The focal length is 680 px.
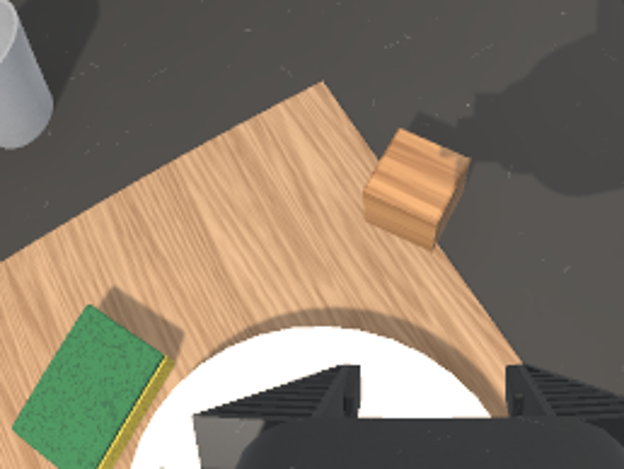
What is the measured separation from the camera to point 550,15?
47.0 cm

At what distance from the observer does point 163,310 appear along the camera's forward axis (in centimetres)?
41.0

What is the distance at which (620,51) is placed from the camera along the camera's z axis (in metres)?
0.452

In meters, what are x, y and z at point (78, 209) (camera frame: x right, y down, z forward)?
(-0.159, -0.016, 0.446)

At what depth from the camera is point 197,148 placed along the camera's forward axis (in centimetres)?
45.1

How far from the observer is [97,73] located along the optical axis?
489mm

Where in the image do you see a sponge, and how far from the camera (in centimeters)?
[93,397], 36.6 centimeters

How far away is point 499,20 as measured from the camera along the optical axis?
472 millimetres

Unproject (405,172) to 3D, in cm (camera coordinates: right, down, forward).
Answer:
(5.2, -3.5, 37.8)

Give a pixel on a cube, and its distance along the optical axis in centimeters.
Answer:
[414,189], 37.3 centimeters

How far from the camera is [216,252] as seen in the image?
42.1 cm

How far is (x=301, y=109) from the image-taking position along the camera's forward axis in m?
0.455
